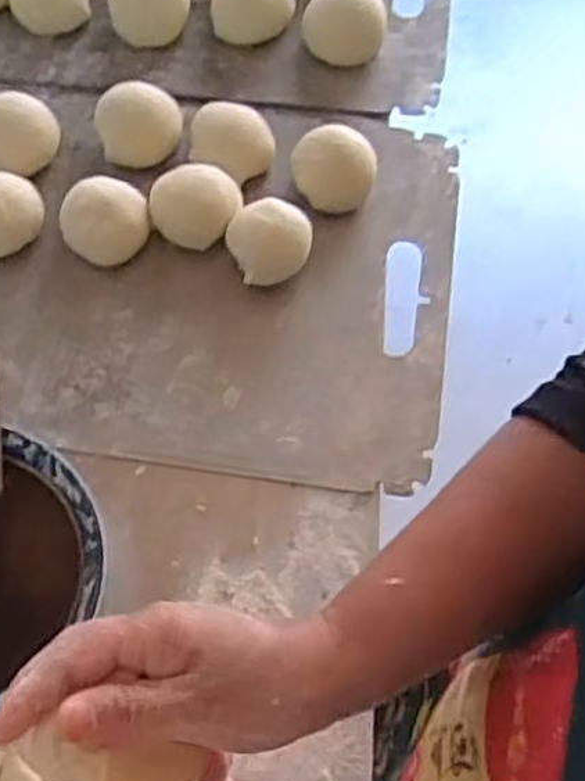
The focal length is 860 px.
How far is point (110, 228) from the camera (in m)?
0.590
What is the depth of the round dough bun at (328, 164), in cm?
62.0
